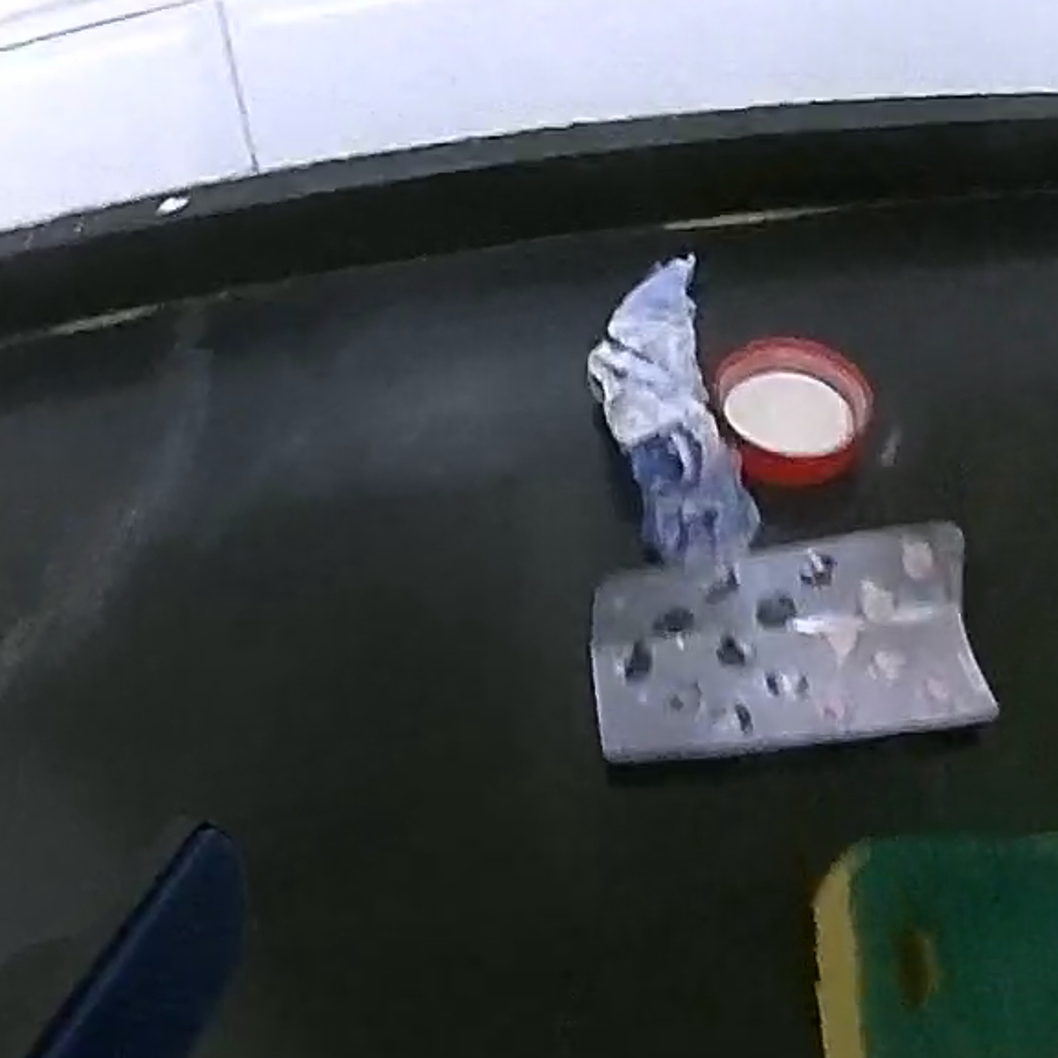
Going by the picture, should the empty blister pack be shifted left or right to make it less off-centre?
Answer: left
Were the photo reflected across its vertical midline, where would the empty blister pack end up, left or right?
Answer: left
To set a cup down as far from the red bottle cap at (792, 416) as possible, which side of the image should it go on, left or right?
Answer: left
